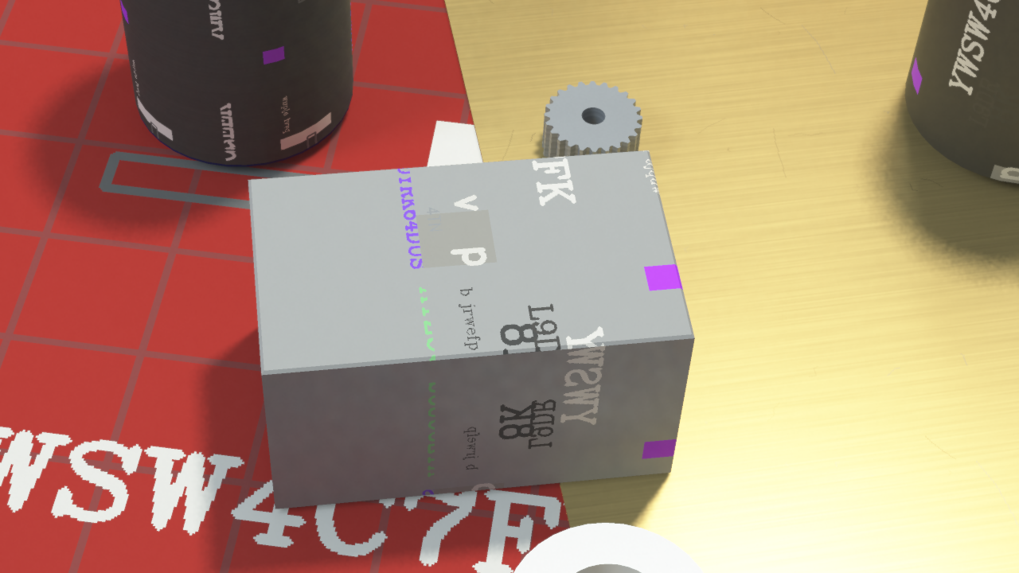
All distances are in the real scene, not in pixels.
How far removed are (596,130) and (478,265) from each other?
4.74 inches

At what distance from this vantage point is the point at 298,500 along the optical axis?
0.565 m

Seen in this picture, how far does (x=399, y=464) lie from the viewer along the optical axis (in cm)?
55.7

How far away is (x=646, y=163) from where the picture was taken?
22.39 inches

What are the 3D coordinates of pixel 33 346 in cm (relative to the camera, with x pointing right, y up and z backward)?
(-14.6, -1.8, -60.3)

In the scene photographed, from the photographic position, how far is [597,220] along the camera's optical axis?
554 millimetres

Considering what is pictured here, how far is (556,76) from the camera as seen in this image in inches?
26.94

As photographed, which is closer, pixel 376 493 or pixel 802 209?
pixel 376 493

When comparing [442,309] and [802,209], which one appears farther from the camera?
[802,209]

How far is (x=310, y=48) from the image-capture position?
62.1 cm

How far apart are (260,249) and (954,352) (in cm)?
22.2

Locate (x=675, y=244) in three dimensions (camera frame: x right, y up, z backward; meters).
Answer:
(0.054, 0.014, -0.637)

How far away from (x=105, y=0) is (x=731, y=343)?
0.261m

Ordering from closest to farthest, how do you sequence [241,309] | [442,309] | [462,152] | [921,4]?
1. [442,309]
2. [241,309]
3. [462,152]
4. [921,4]

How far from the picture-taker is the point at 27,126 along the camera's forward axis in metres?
0.661

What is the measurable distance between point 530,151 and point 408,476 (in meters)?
0.145

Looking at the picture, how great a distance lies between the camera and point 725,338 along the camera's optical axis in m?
0.613
